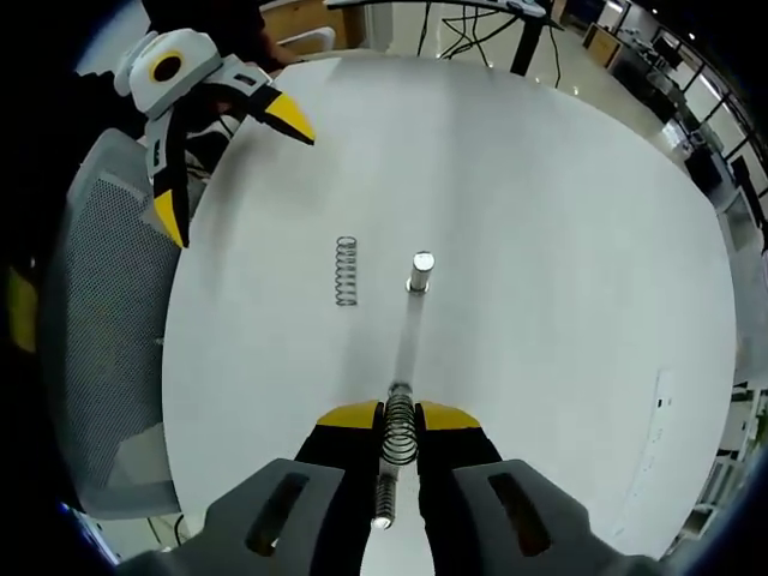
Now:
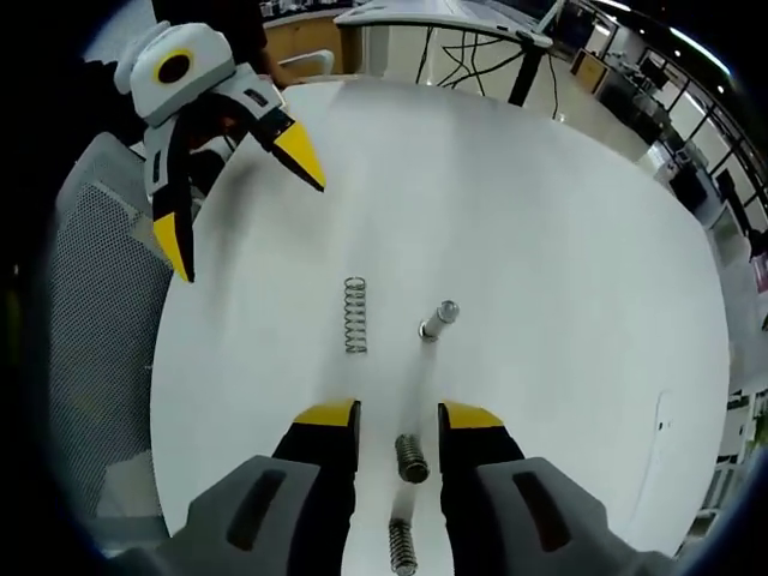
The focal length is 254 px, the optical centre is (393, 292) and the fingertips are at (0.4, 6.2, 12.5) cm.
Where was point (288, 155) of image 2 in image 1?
[278, 118]
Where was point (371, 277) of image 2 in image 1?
[361, 235]
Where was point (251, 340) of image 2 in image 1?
[251, 298]
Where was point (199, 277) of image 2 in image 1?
[200, 245]
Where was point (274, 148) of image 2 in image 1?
[266, 116]
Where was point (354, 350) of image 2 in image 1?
[344, 303]
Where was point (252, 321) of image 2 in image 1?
[252, 280]
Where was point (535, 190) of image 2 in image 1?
[531, 156]
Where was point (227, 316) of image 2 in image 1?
[229, 278]
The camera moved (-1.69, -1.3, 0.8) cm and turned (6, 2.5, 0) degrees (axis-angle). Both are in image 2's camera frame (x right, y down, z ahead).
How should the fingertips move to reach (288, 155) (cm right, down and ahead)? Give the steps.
In image 1: (278, 118)
Lens distortion: too large to triangulate
Estimated depth: about 13.2 cm
Right of the camera: about -6.5 cm
Down from the camera: about -8.5 cm
Offset = (right, down, depth) - fingertips = (-6.5, -8.5, 13.2) - (0.4, 6.2, 12.5) = (-6.9, -14.7, 0.7) cm
Between the fingers? no
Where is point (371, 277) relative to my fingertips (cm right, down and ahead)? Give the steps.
In image 1: (361, 235)
Lens distortion: small
Without the rotation = (361, 235) rotated by (-6, -2.5, 0) degrees = (350, 262)
Parallax in x = 350 - 371 = -21 px
Pixels from centre = 350 - 393 = -43 px
Depth = (focal length * move right - pixels from centre * move ahead) / parallax = (254 * (-1.69) - (-43) * 0.8) / (-21) = (-429.26 - (-34.4)) / (-21) = -394.86 / (-21) = 18.8 cm
Right of the camera = (x - centre x) * depth / focal length = (371 - 393) * 18.8 / 254 = -1.6 cm
Down from the camera = (y - centre y) * depth / focal length = (277 - 292) * 18.8 / 254 = -1.1 cm
Offset = (right, down, depth) - fingertips = (-1.6, -1.1, 18.8) - (0.4, 6.2, 12.5) = (-2.0, -7.3, 6.3) cm
Between the fingers? no
